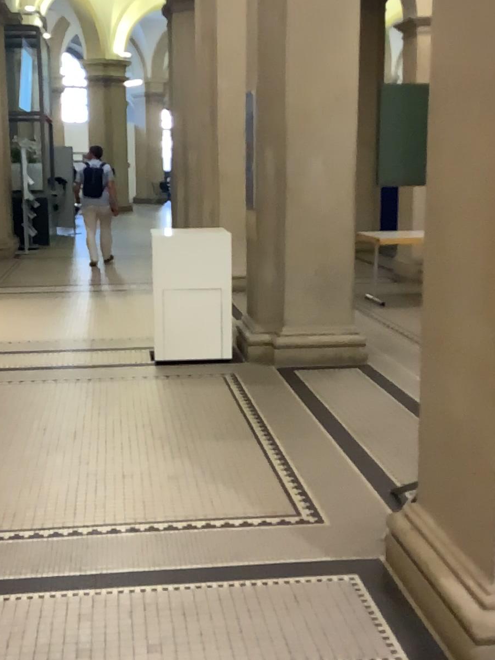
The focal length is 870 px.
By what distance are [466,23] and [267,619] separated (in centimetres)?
203

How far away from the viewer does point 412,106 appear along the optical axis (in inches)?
137

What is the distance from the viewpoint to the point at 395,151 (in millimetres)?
3499

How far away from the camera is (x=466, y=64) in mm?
2768

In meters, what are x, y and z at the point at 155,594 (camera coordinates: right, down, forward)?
(-0.33, 0.93, 3.13)

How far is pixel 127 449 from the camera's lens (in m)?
4.62

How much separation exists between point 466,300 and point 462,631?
1012 millimetres

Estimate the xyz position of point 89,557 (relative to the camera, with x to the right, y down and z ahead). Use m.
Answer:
(-0.61, 0.88, 3.41)

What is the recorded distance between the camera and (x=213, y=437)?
481 centimetres

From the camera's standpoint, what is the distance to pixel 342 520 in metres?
3.79

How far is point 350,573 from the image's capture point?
332cm

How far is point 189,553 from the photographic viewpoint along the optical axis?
11.3 ft

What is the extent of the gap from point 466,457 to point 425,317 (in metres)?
0.52

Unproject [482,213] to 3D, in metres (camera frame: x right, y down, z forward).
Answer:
(0.71, -0.35, 2.70)

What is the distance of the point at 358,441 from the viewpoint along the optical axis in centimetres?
474
